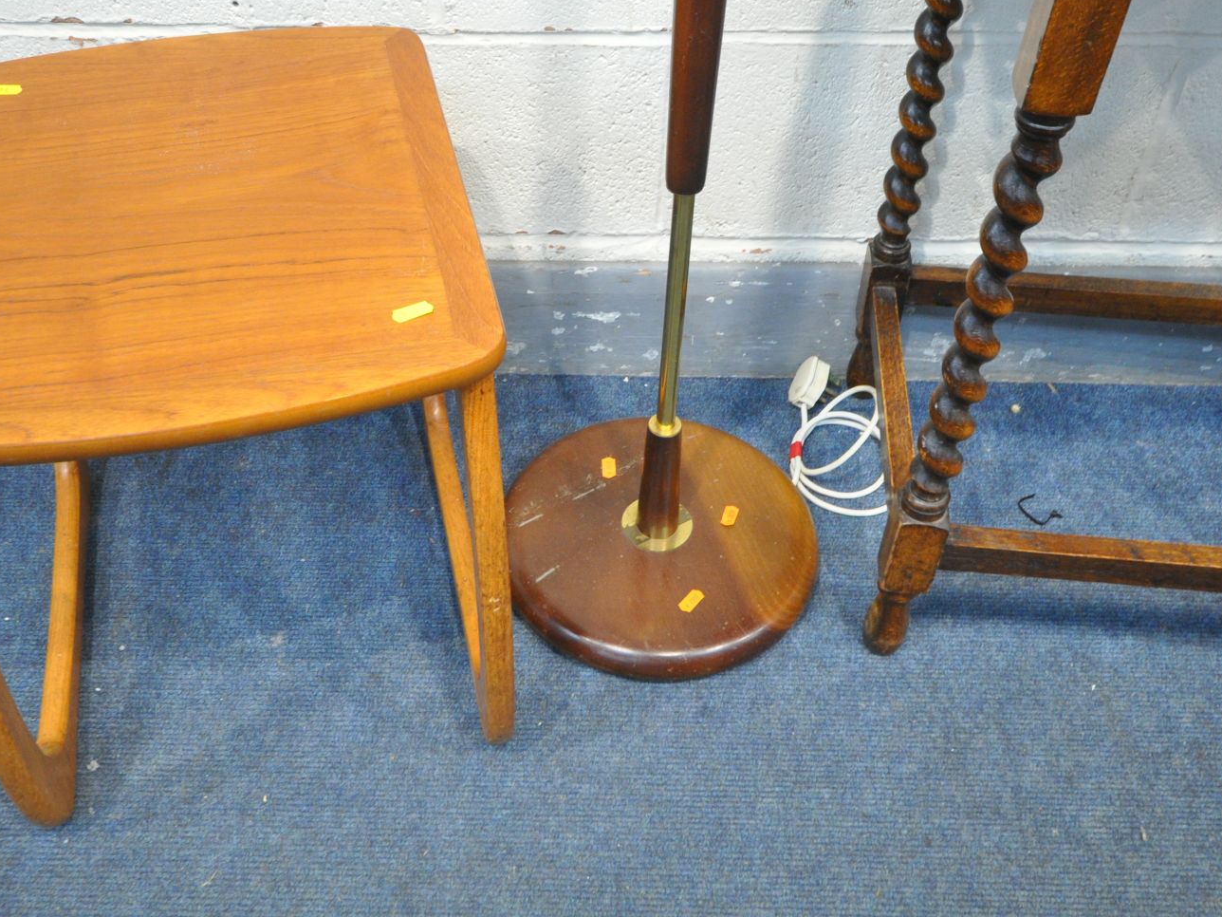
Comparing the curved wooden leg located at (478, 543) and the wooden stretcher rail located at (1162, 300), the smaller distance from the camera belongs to the curved wooden leg.
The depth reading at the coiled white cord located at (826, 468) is one hundred sixty-five centimetres.
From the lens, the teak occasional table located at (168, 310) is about one hundred nine centimetres away.
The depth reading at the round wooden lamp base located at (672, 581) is one hundred forty-nine centimetres.
